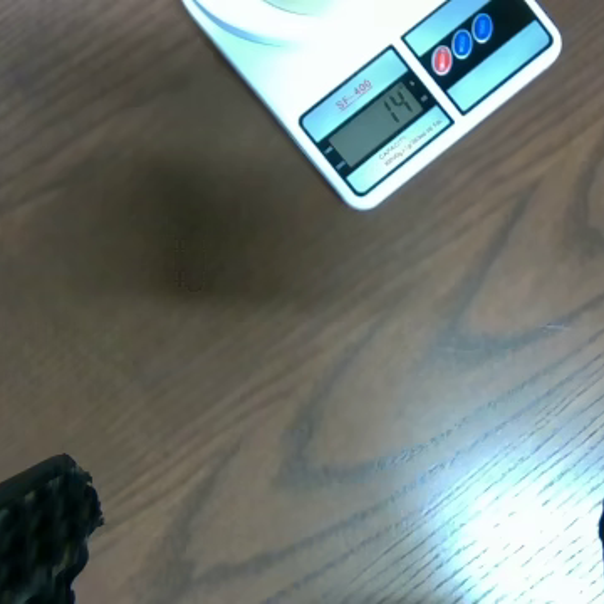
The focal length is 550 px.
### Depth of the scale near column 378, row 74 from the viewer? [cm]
29.6

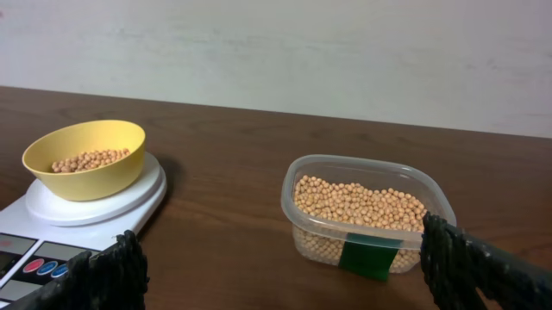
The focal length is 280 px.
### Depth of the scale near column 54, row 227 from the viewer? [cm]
28.5

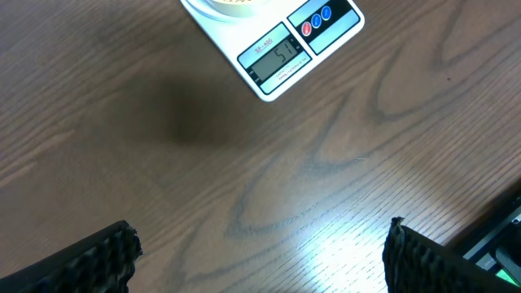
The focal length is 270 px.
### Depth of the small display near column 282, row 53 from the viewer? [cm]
29.7

